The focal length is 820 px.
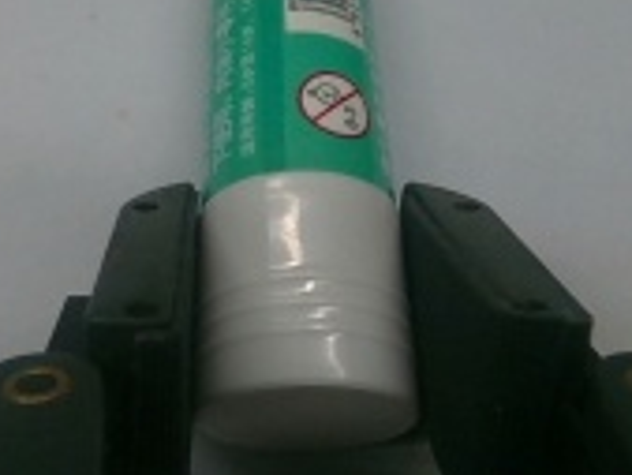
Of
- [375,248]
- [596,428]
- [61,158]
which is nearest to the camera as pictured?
[596,428]

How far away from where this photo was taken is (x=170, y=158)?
123 millimetres

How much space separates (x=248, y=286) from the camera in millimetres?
82

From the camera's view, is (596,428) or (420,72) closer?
(596,428)

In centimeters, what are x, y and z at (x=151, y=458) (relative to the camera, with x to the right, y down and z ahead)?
(-1.4, 1.9, 7.0)

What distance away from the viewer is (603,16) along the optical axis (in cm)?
14.8

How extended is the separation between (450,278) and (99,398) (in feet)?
0.113

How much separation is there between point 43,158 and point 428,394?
0.069 meters

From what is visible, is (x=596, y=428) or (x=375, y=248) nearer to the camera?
(x=596, y=428)

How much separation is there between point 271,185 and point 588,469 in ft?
0.131

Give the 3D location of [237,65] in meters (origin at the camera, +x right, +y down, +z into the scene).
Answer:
(-0.009, -0.020, 0.094)

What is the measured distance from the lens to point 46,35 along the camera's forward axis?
0.435 ft

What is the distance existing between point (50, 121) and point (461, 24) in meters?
0.072

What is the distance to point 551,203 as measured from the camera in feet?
0.415

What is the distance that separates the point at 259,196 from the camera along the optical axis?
0.086m

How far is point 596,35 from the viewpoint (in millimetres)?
146

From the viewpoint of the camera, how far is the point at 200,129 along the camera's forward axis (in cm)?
12.7

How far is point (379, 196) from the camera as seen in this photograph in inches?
3.55

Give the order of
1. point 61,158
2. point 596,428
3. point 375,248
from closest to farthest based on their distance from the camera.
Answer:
point 596,428 → point 375,248 → point 61,158

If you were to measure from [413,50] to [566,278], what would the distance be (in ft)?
0.151

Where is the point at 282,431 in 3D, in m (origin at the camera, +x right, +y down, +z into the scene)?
(-0.004, 0.020, 0.085)

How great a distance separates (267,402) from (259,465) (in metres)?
0.028

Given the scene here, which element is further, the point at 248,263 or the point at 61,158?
the point at 61,158
